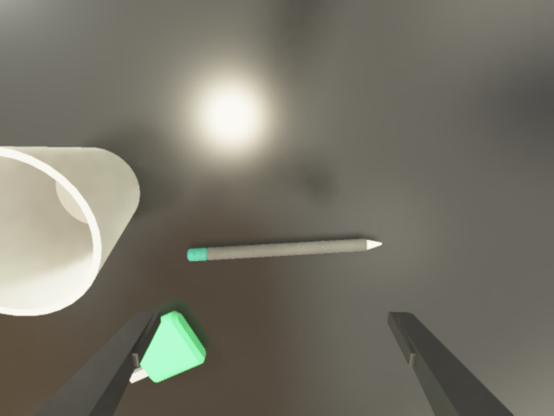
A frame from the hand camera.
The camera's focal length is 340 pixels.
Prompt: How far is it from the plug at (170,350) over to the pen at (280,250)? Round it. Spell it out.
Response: Ten centimetres

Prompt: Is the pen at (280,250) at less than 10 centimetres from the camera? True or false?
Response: False

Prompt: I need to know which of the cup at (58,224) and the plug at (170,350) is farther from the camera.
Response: The plug

